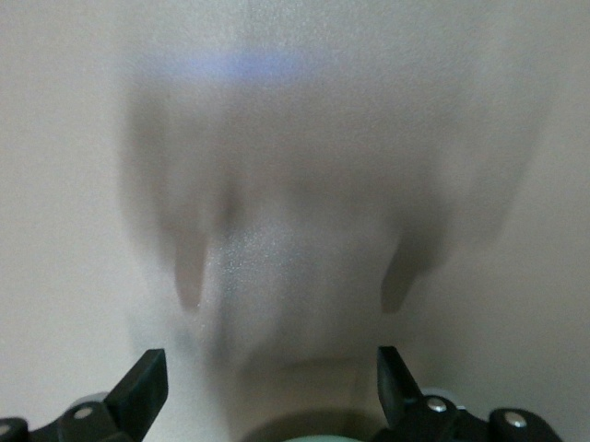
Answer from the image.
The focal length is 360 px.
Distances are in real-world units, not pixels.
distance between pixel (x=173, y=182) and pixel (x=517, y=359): 7 in
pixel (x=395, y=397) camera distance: 5 in
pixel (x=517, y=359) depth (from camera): 7 in
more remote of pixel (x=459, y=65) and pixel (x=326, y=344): pixel (x=326, y=344)
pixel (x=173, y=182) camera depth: 6 in
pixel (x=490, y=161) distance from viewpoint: 5 in
